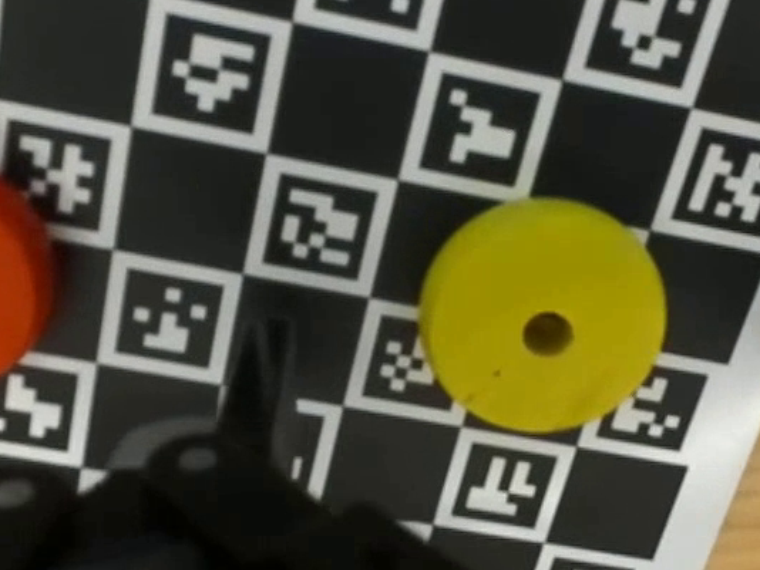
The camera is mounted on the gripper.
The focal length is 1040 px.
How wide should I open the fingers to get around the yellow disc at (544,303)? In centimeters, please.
4 centimeters
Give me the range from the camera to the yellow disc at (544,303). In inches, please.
6 inches
